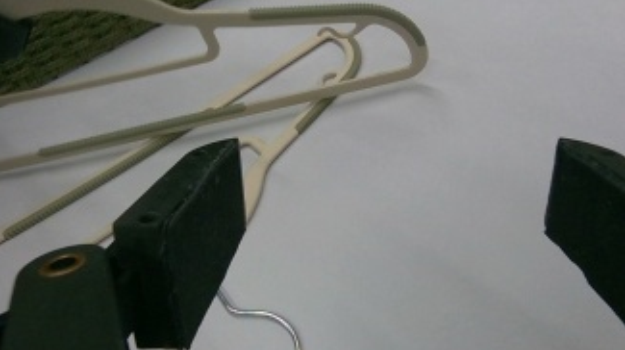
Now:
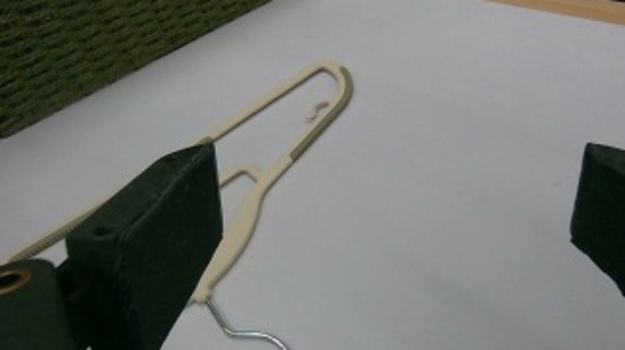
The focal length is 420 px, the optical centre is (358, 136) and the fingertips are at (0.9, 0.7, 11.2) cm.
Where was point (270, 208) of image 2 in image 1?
[274, 182]
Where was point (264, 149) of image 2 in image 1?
[268, 120]
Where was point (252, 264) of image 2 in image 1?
[256, 240]
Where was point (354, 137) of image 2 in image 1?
[362, 109]
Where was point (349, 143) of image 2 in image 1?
[356, 115]
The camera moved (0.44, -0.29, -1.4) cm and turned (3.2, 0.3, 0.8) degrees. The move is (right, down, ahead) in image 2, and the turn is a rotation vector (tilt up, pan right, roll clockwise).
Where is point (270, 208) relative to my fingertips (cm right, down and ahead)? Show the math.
Same point in image 1: (274, 182)
Lens distortion: small
Corrected for the turn = (274, 182) rotated by (-3.2, -0.3, -0.8) degrees = (272, 207)
Shift in x = 272 - 270 = 2 px, too small to triangulate
Depth ≈ 27.1 cm
Right of the camera = (x - centre x) × depth / focal length = (270 - 358) × 27.1 / 420 = -5.7 cm
Down from the camera = (y - centre y) × depth / focal length = (208 - 136) × 27.1 / 420 = 4.6 cm
From the fingertips = (right, down, depth) - fingertips = (-5.7, 4.6, 27.1) - (0.9, 0.7, 11.2) = (-6.6, 3.9, 15.9) cm
Would the fingertips close on that exact spot? no
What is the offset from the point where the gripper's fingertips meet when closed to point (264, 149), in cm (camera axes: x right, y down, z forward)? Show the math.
Same point in image 1: (268, 120)
Lens distortion: small
Corrected for the turn = (268, 120) rotated by (-3.2, -0.3, -0.8) degrees = (266, 145)
Shift in y = 145 - 149 = -4 px, too small to triangulate
Depth ≈ 31.8 cm
Right of the camera = (x - centre x) × depth / focal length = (264 - 358) × 31.8 / 420 = -7.1 cm
Down from the camera = (y - centre y) × depth / focal length = (149 - 136) × 31.8 / 420 = 1.0 cm
From the fingertips = (right, down, depth) - fingertips = (-7.1, 1.0, 31.8) - (0.9, 0.7, 11.2) = (-8.0, 0.3, 20.6) cm
Would the fingertips close on that exact spot? no
